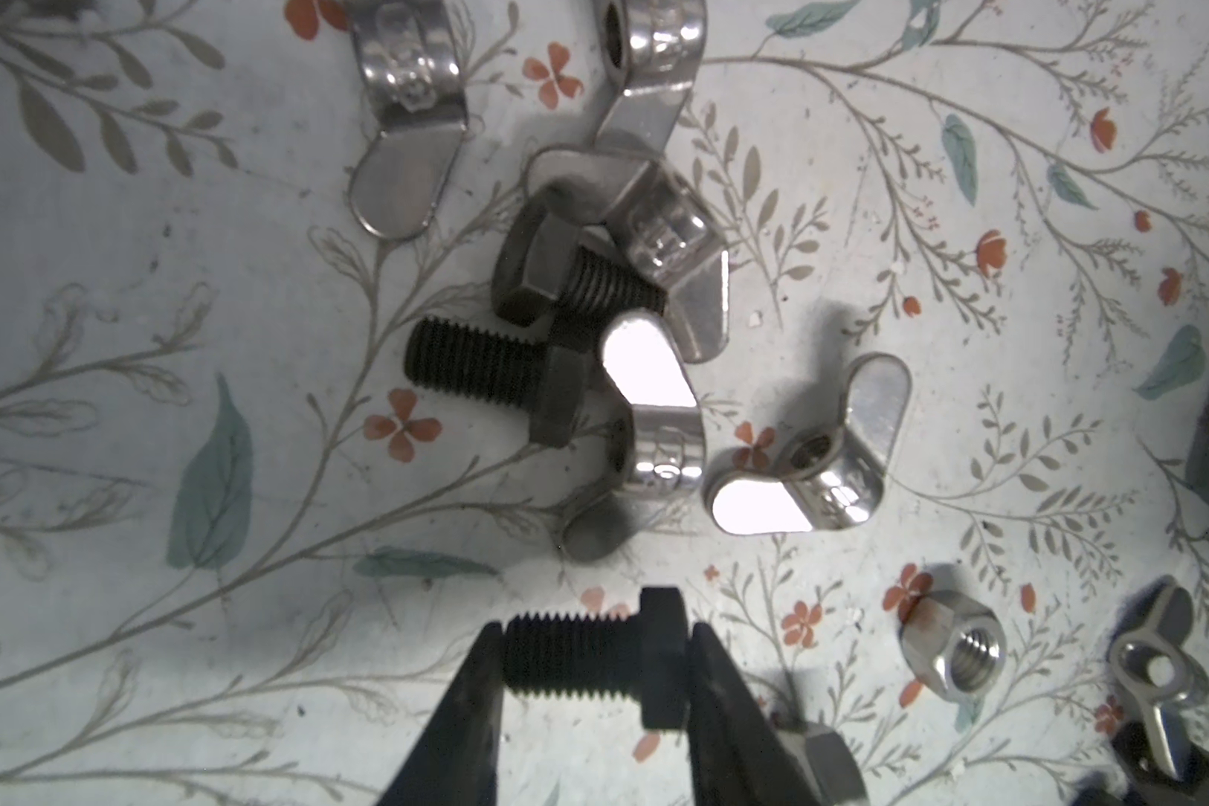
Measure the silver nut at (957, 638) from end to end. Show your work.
Physical size ≈ 2.6 cm
Endpoints: (926, 686), (980, 604)
Size in the image = √((980 - 926)² + (686 - 604)²) = 98 px
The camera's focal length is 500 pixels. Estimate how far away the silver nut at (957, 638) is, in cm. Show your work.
Depth = focal length · physical size / size in the image = 500 · 2.6 / 98 = 13.3 cm
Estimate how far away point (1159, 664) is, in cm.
16.9
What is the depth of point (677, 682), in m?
0.083
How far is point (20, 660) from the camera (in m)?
0.091
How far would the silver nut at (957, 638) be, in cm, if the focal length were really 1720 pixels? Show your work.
Depth = focal length · physical size / size in the image = 1720 · 2.6 / 98 = 45.6 cm
